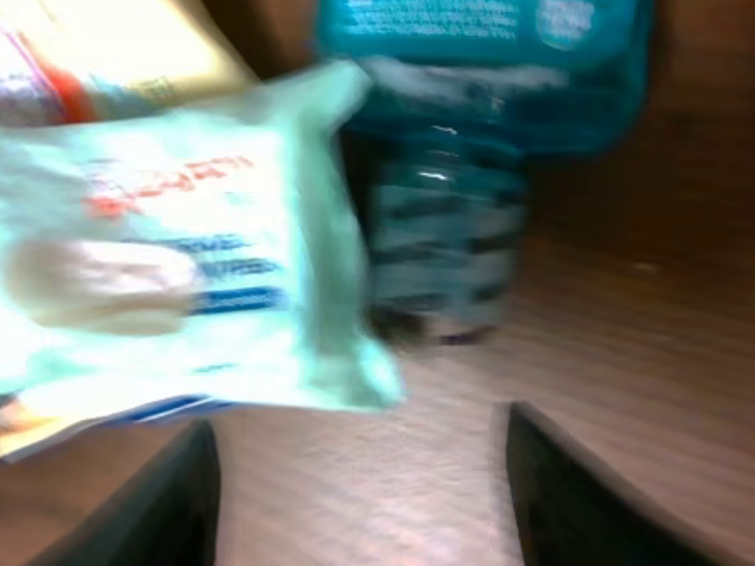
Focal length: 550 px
Operator: To grab the snack bag at <126, 254>, do I steer left or right?
Robot: Left.
Operator: In the direction the gripper is pointing, how far off is the snack bag at <126, 254>?
Robot: 0.040 m.
